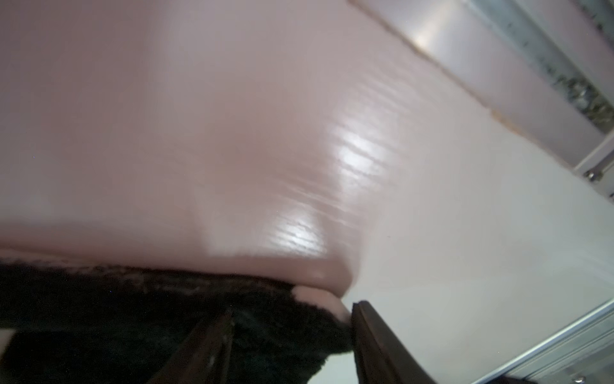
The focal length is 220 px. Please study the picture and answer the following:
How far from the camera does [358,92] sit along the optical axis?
2.54 inches

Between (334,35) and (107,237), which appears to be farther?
(107,237)

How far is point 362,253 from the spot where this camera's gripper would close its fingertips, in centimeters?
3.7

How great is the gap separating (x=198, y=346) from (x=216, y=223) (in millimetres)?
37

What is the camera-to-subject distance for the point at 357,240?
0.09 meters

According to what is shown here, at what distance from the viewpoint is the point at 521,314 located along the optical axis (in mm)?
135

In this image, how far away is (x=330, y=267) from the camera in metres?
0.10

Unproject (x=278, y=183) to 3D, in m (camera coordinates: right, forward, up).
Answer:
(-0.008, 0.075, 0.003)

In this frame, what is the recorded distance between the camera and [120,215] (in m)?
0.07

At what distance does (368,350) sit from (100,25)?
0.388ft

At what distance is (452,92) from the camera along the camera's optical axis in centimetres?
6.8

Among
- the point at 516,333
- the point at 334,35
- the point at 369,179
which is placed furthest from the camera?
the point at 516,333

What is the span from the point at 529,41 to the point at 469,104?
20 mm

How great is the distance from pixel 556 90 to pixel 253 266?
12.3cm

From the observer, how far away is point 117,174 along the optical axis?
68 mm

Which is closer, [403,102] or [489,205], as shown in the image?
[403,102]

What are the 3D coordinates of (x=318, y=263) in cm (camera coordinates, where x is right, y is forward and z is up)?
(0.7, 9.6, -3.0)

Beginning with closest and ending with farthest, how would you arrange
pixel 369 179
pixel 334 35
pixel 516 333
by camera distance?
1. pixel 334 35
2. pixel 369 179
3. pixel 516 333

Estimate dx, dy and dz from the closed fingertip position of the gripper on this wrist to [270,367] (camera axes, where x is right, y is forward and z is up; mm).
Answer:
(-17, 16, -34)

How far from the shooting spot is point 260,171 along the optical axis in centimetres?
7.3

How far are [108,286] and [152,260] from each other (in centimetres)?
1.5

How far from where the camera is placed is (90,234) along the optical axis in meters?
0.08

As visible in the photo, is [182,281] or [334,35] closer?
[334,35]

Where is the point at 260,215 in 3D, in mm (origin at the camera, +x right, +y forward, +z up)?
(-16, 81, -8)

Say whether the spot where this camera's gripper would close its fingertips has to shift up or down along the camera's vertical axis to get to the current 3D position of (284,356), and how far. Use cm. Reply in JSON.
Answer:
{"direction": "down", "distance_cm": 2.6}

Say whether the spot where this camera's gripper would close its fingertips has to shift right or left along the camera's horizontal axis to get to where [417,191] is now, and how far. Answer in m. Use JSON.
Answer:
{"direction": "right", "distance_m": 0.045}
